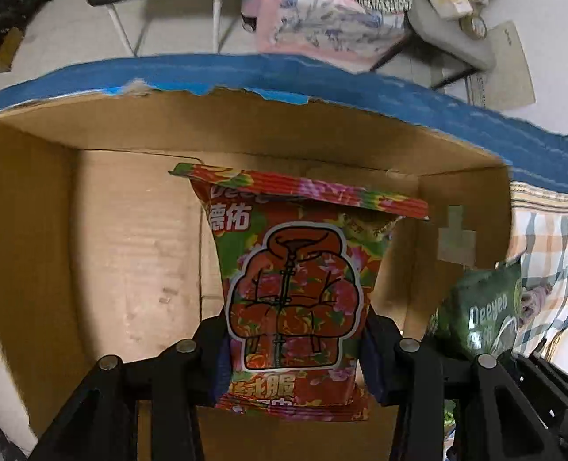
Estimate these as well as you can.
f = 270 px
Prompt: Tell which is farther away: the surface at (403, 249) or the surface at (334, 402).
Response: The surface at (403, 249).

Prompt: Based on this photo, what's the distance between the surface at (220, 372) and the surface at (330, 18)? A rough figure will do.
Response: 37 in.

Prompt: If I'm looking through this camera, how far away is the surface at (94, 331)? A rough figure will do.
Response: 8 in.

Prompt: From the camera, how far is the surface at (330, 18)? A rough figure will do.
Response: 26 in.

